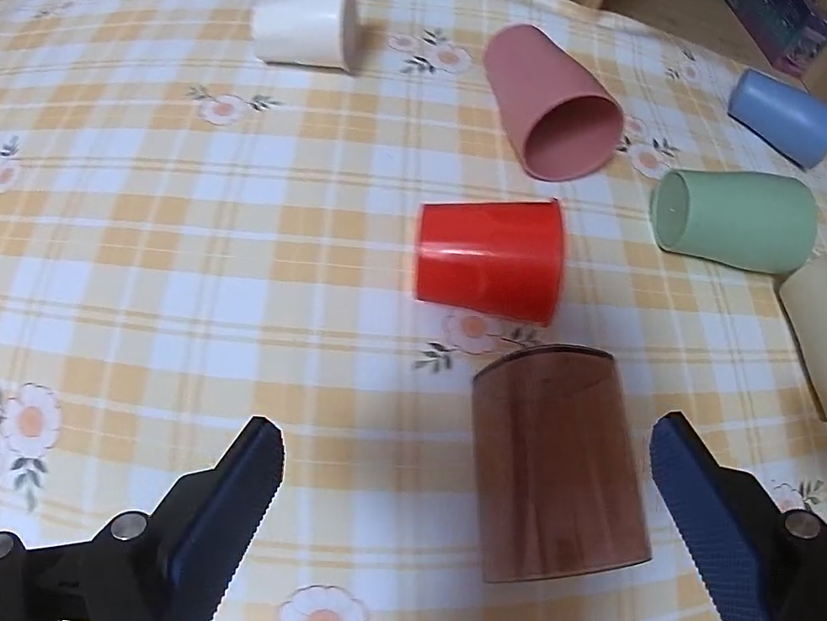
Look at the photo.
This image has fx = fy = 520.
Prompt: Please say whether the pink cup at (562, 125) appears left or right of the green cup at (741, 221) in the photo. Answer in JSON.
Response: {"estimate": "left"}

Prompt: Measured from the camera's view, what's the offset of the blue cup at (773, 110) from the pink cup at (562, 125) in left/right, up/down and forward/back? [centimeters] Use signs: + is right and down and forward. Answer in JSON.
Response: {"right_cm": 22.4, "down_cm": -5.1, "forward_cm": 6.1}

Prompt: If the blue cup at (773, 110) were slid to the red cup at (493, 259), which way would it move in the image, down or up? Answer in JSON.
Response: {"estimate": "down"}

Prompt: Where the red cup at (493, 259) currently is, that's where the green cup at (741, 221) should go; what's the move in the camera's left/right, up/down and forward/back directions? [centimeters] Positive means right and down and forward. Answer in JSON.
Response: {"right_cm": -16.1, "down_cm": 2.7, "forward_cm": -6.1}

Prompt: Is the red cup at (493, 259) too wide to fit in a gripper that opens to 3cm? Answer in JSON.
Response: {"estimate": true}

